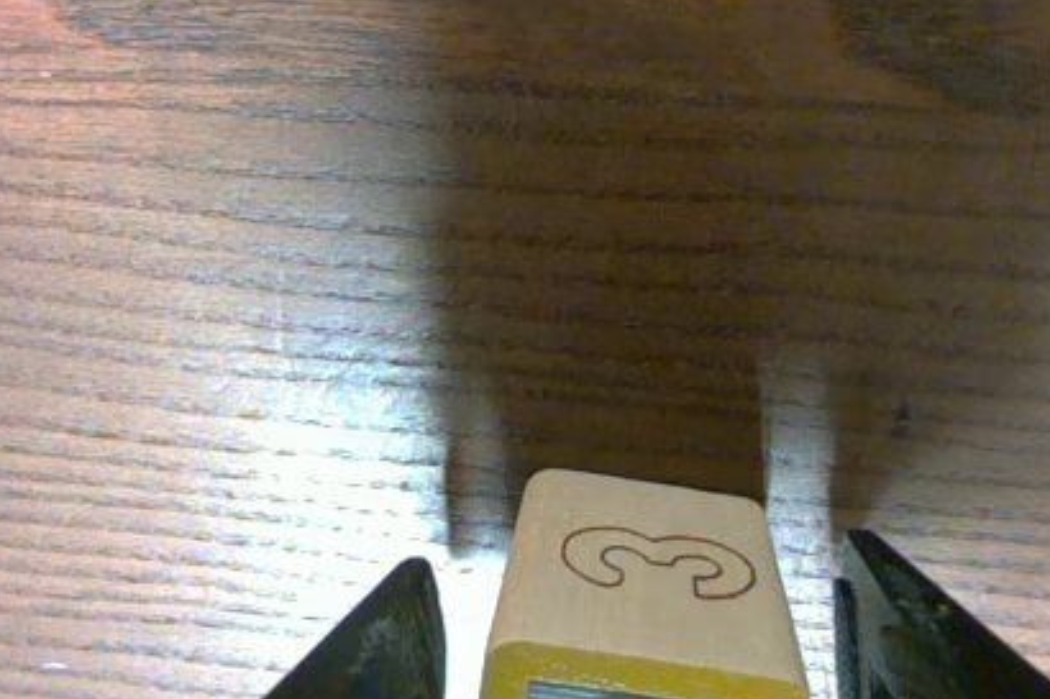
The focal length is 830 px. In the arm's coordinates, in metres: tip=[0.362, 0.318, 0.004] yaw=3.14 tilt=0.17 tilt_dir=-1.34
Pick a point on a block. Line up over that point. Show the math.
Block: at (644, 682)
Where the gripper would land: (614, 616)
Error right in the image ≈ 0.003 m
Error up in the image ≈ 0.008 m (measured parallel to the ground, though from here the point appears below the landing spot)
Image right, in the arm's axes = (cos(yaw), sin(yaw)) = (cos(3.14), sin(3.14)) = (-1.000, 0.002)
Image up, in the arm's axes = (-sin(yaw), cos(yaw)) = (-0.002, -1.000)
Move = error right × image right + error up × image up = 0.003 × (-1.000, 0.002) + 0.008 × (-0.002, -1.000) = (-0.003, -0.008) m
Target = tip + move = (0.362, 0.318) + (-0.003, -0.008) = (0.359, 0.310) m
Distance to move = √((-0.003)² + (-0.008)²) = 0.009 m
Lined up to begin with (within 0.02 m)? 0.009 < 0.02, so yes
